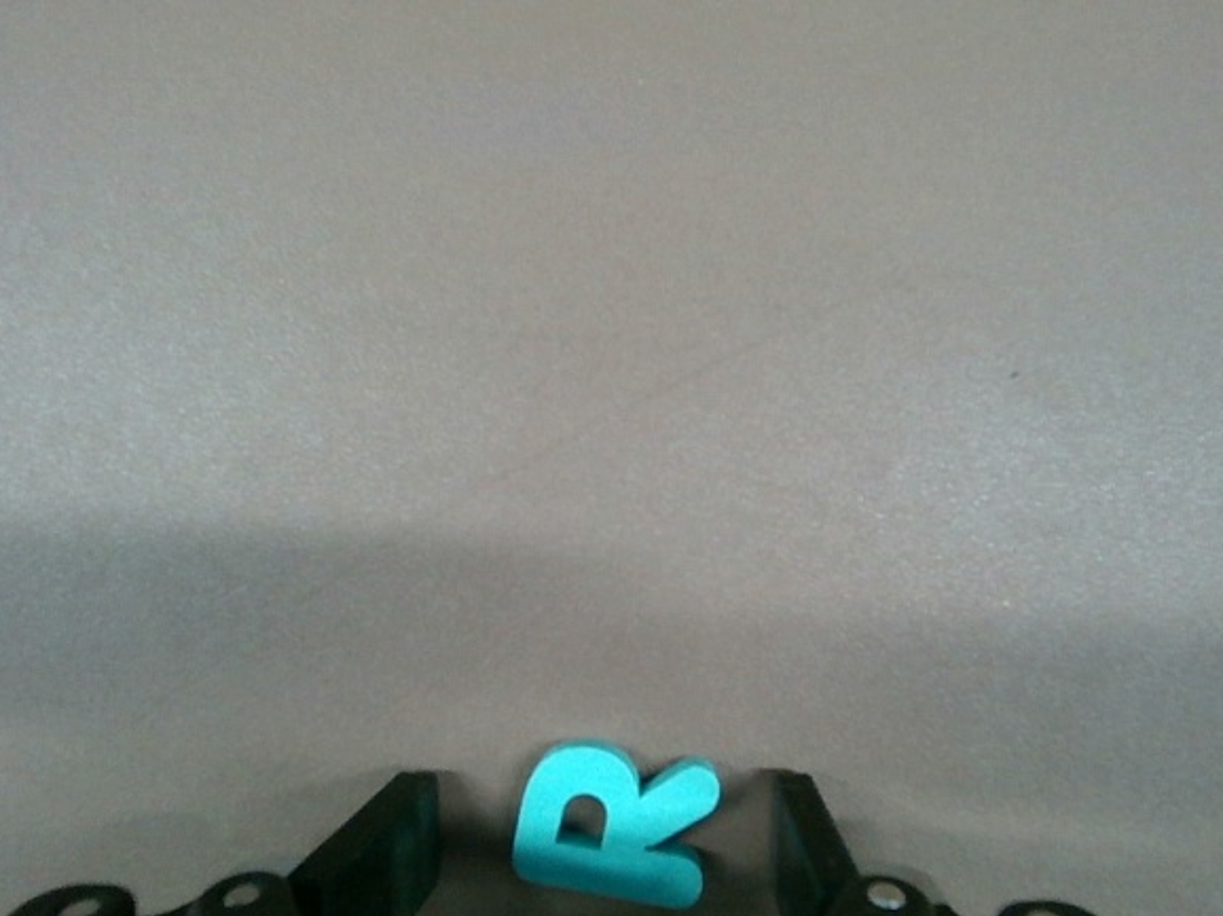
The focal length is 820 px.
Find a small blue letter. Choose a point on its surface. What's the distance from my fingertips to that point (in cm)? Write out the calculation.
Where the fingertips would meet: pixel (600, 826), depth: about 16.4 cm
Small blue letter: pixel (629, 866), depth: about 14.3 cm
Forward = object depth - fingertip depth = 14.3 - 16.4 = -2.1 cm
Right of the fingertips: about 0.6 cm
Down from the fingertips: about -0.1 cm
Total distance = sqrt(forward^2 + right^2 + down^2) = sqrt((-2.1)^2 + 0.6^2 + (-0.1)^2) = 2.2 cm
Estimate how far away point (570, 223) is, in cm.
15.3
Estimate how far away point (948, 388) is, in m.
0.154
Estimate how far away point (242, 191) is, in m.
0.152
